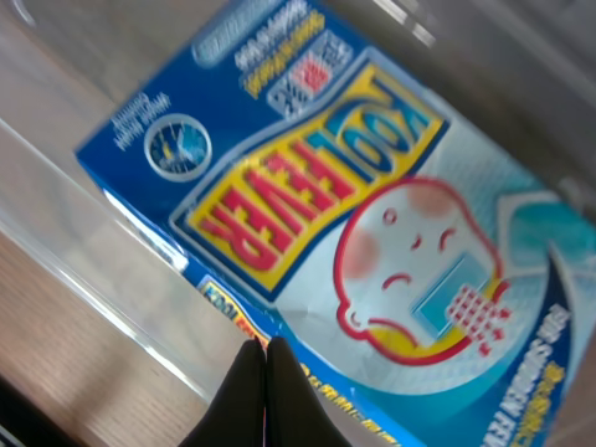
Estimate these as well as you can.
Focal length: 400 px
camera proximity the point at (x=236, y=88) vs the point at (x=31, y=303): the point at (x=236, y=88)
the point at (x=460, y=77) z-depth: 17 cm
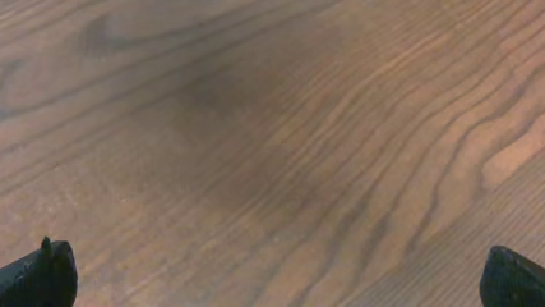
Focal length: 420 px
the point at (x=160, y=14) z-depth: 34 cm
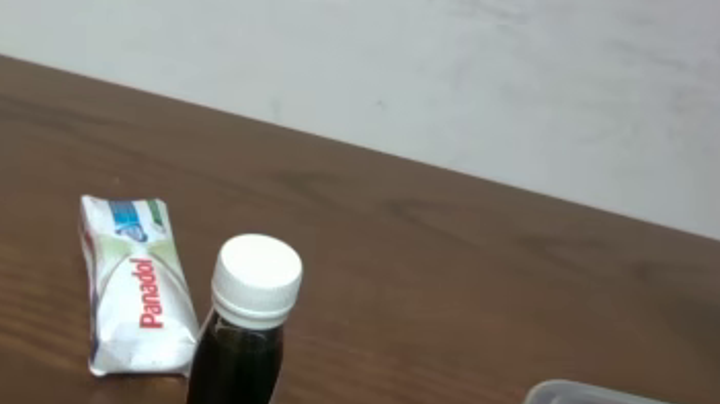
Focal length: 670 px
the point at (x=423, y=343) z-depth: 39 cm
